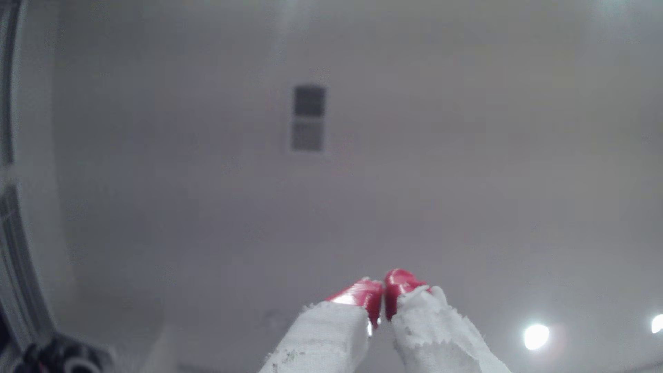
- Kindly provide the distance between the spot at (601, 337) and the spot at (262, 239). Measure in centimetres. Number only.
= 91.9
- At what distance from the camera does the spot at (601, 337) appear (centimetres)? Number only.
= 90.2
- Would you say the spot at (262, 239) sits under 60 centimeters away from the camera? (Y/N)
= N.
